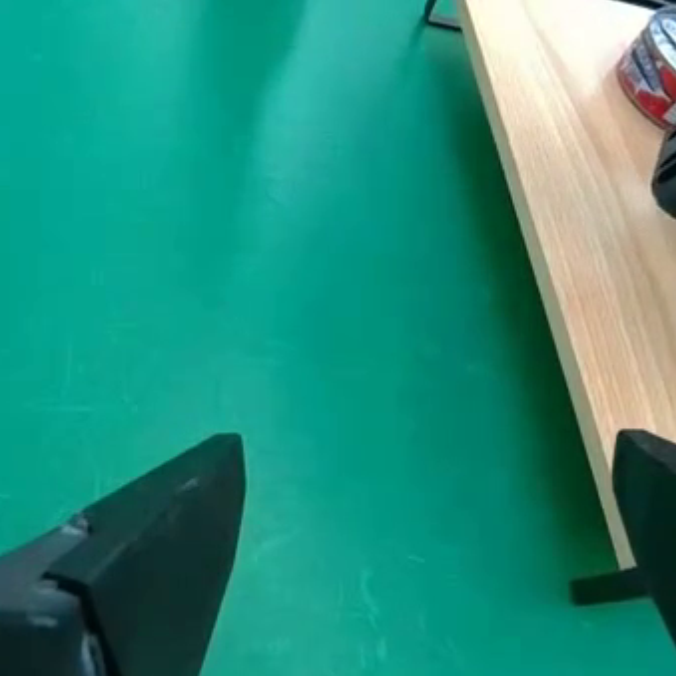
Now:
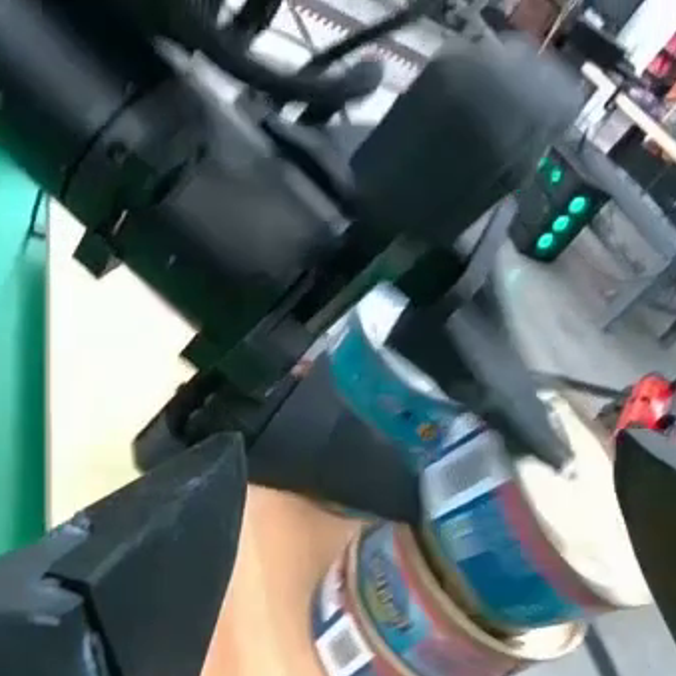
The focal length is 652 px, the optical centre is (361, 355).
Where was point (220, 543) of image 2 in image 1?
on the gripper
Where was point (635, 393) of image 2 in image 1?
out of view
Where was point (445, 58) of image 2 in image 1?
out of view
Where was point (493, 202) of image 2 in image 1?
moved
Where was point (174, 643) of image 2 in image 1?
on the gripper
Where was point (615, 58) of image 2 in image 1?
out of view
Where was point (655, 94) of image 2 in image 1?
out of view
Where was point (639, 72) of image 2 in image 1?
out of view
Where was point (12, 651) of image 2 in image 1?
on the gripper
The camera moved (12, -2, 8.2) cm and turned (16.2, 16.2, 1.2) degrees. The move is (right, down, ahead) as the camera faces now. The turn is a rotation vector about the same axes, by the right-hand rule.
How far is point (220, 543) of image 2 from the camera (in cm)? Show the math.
Match in image 1: it moves with the camera, so can't triangulate
Depth ≈ 9.5 cm
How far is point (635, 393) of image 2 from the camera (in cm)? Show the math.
Match in image 1: out of view, so can't triangulate
Depth ≈ 194.3 cm
